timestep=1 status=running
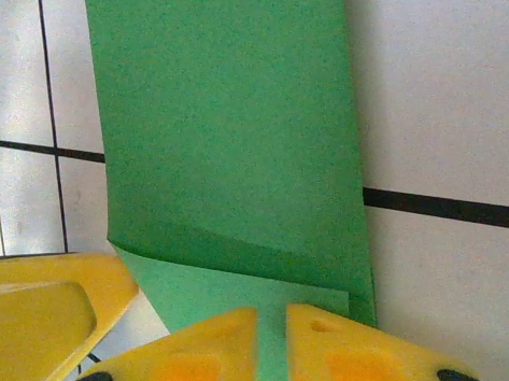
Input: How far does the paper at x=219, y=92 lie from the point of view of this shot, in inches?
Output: 4.5 in
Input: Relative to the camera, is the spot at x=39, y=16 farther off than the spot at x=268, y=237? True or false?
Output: True
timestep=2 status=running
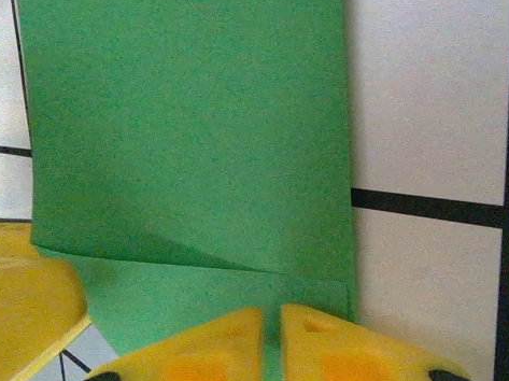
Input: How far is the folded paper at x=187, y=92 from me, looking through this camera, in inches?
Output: 4.2 in
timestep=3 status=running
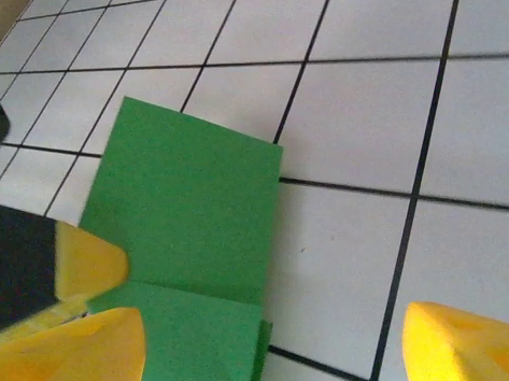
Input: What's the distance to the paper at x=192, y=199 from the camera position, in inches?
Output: 9.2 in
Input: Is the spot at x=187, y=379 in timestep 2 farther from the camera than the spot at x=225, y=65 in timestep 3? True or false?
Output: False
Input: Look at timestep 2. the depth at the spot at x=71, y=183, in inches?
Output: 5.4 in
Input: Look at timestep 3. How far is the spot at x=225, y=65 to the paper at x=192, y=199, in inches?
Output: 6.7 in
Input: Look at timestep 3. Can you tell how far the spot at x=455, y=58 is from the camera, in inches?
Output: 10.4 in
